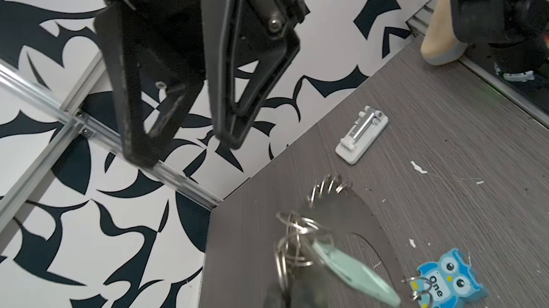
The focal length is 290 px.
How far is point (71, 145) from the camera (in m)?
0.700
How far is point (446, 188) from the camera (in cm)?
40.8
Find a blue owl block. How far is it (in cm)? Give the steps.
Pixel: (456, 286)
Edge pixels: (420, 302), (472, 268)
Size in pixels = √((472 − 420)² + (302 − 268)²) = 62 px
True size ≈ 6.8 cm
Distance from the camera = focal length × true size ÷ size in pixels = 290 × 6.8 ÷ 62 = 31.8 cm
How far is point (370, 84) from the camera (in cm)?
65.8
